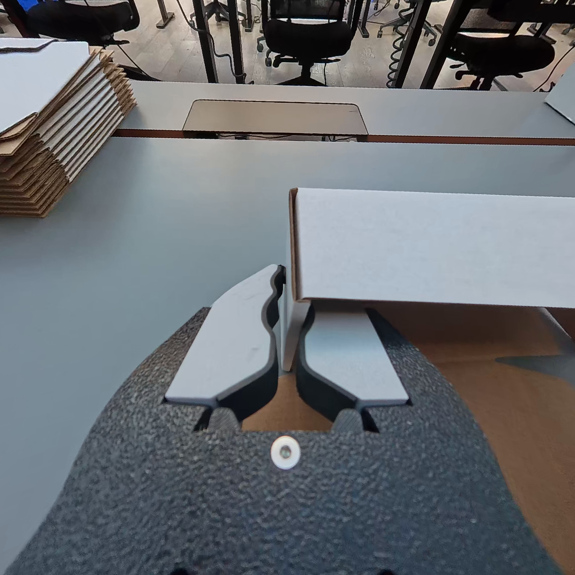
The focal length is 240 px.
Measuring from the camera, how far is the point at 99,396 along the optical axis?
15.3 cm

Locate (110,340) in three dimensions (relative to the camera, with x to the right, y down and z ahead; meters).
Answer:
(-0.126, 0.038, 0.171)

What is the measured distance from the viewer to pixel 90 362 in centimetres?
16.3

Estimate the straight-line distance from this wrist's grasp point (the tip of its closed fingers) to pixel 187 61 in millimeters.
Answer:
3256

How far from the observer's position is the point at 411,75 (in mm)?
2356

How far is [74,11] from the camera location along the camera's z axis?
139.8 cm

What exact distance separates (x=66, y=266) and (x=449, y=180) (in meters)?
0.402

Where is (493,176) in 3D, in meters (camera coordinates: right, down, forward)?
(0.250, -0.135, 0.293)

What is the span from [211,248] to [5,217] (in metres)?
0.202

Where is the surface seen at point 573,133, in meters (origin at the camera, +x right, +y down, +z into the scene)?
(0.419, -0.225, 0.353)

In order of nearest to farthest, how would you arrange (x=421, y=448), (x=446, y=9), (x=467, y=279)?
(x=421, y=448) < (x=467, y=279) < (x=446, y=9)

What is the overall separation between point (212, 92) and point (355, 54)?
3241 mm

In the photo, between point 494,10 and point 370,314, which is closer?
point 370,314

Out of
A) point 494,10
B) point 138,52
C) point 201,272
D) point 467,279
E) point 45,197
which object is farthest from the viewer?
point 138,52

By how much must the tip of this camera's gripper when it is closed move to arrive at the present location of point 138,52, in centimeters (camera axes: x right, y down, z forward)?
(-149.4, -234.1, 227.2)

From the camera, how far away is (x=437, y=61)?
55.58 inches

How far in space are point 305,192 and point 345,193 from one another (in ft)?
0.053

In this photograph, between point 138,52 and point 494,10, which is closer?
point 494,10

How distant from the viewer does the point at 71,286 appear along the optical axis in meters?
0.194

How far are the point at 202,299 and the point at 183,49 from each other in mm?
3562

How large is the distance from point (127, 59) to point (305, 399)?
11.553ft

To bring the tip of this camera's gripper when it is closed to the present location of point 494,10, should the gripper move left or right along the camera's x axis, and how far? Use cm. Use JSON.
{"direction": "right", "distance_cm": 95.1}

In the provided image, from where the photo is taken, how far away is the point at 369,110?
0.373 m

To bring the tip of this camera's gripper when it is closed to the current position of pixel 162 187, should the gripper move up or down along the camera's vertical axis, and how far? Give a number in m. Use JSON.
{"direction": "up", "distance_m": 0.098}

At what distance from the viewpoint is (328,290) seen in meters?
0.076

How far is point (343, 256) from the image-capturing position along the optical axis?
82 mm

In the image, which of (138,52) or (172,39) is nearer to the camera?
(138,52)
